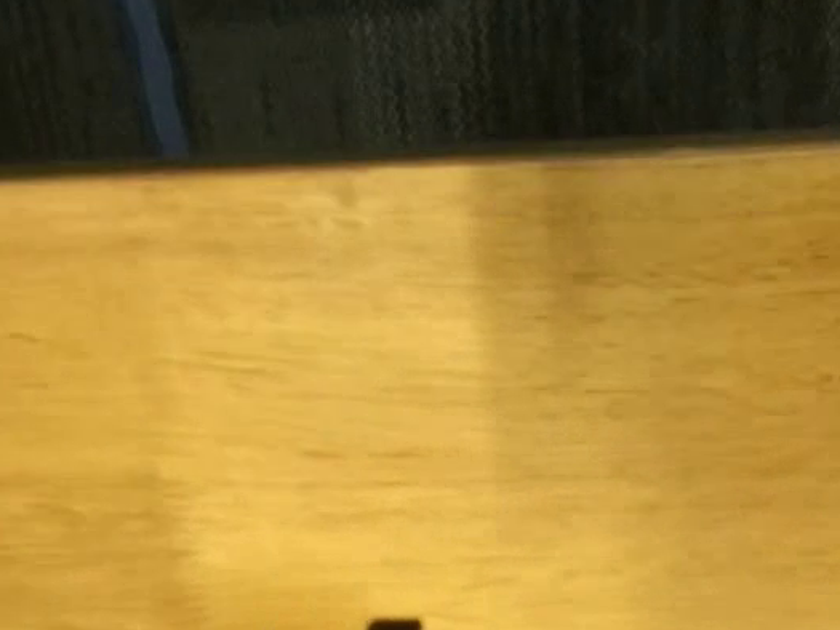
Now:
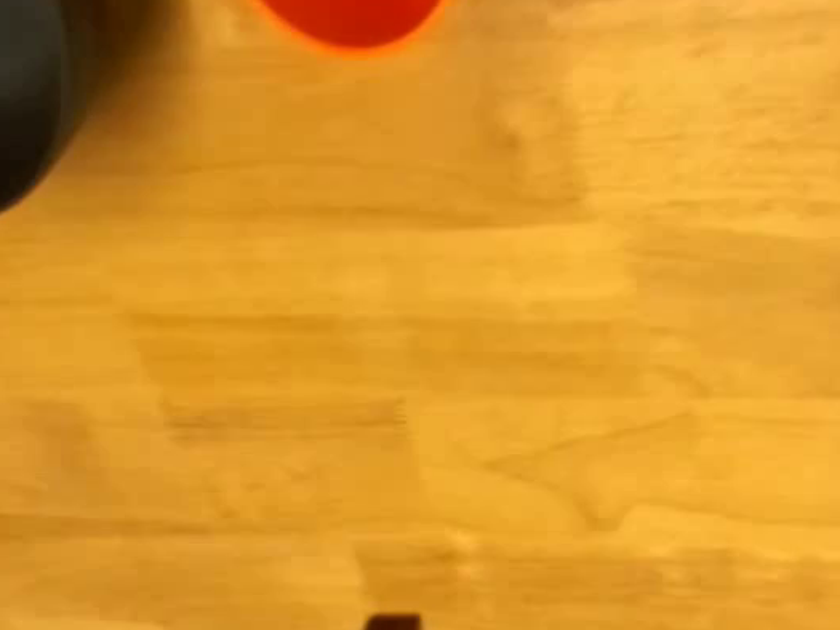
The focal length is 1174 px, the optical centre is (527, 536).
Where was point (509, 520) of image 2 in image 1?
out of view
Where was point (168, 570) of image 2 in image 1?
out of view
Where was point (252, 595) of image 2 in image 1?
out of view
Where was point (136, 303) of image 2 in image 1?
out of view
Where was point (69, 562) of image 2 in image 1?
out of view
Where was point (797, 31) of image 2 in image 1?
out of view
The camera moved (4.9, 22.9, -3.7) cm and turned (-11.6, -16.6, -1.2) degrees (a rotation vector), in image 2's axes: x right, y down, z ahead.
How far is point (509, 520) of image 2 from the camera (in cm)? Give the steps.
Match in image 1: out of view, so can't triangulate
Depth ≈ 55.4 cm
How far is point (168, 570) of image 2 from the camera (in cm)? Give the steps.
Match in image 1: out of view, so can't triangulate
Depth ≈ 65.5 cm
